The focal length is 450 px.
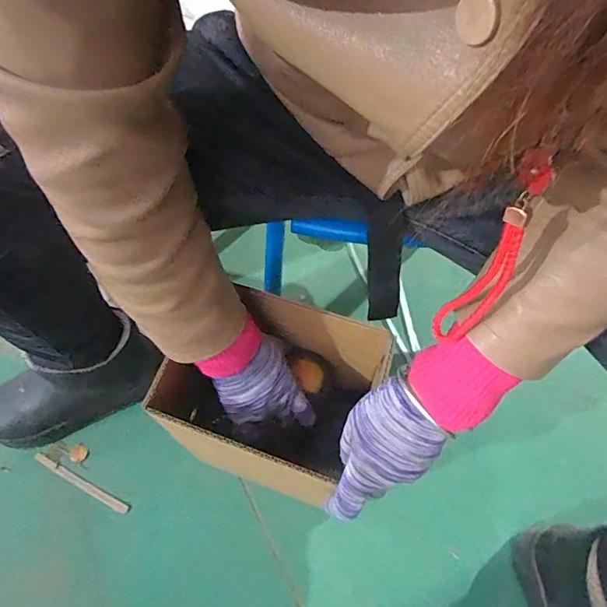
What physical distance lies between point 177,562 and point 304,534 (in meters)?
0.162

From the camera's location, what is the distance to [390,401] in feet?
1.136

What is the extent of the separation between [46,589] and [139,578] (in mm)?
111

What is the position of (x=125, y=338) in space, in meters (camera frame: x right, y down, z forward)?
(-0.221, 0.044, 0.554)

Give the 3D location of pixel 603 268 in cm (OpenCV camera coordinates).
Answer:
(17.7, -2.0, 26.3)

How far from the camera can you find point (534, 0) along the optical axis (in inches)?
4.82

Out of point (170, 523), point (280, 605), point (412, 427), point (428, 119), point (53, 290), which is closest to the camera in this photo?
point (428, 119)

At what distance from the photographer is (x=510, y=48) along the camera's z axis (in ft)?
0.442

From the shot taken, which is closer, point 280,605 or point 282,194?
point 282,194

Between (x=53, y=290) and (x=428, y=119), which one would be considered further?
(x=53, y=290)

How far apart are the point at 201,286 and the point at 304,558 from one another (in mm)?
389

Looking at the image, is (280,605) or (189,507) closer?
(280,605)

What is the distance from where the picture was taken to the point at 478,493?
0.598 metres

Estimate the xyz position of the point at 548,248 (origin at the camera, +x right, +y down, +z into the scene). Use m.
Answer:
(0.153, -0.034, 0.278)

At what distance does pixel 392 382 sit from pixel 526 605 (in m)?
0.368

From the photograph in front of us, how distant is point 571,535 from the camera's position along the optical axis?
1.578ft

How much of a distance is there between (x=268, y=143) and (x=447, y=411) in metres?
0.249

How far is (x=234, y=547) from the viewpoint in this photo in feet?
1.839

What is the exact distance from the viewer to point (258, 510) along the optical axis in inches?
22.54

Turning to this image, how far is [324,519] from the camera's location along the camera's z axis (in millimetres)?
563

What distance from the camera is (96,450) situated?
0.613 meters

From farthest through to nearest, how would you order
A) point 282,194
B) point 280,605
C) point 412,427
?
point 280,605 → point 282,194 → point 412,427

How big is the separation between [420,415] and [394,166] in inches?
7.36
